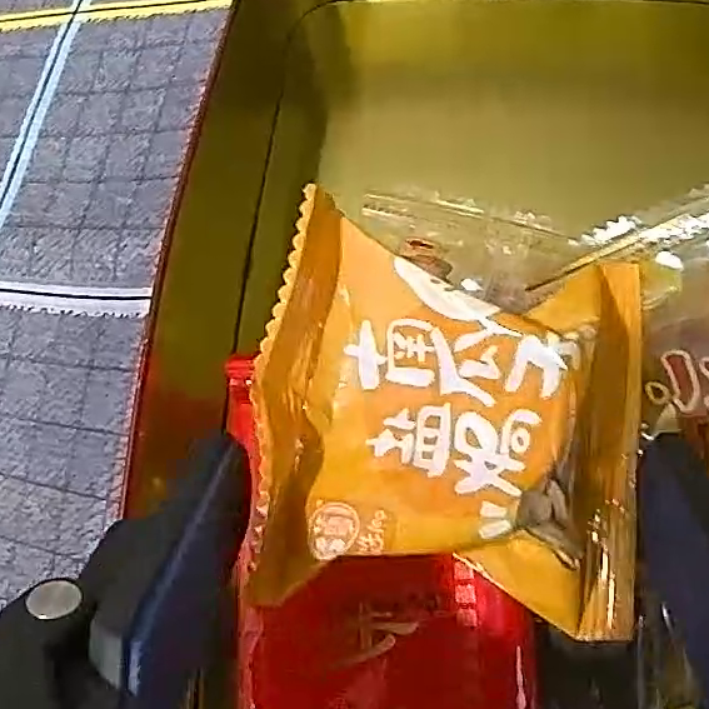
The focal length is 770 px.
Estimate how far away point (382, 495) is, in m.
0.110
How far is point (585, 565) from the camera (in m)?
0.116
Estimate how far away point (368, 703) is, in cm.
11.8
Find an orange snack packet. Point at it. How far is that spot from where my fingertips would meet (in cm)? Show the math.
Where the fingertips would meet: pixel (442, 449), depth: about 13.1 cm
Orange snack packet: pixel (422, 417), depth: about 11.6 cm
Forward = object depth - fingertip depth = 11.6 - 13.1 = -1.5 cm
Right of the fingertips: about -0.3 cm
Down from the fingertips: about -0.9 cm
Straight-line distance = sqrt(forward^2 + right^2 + down^2) = sqrt((-1.5)^2 + (-0.3)^2 + (-0.9)^2) = 1.8 cm
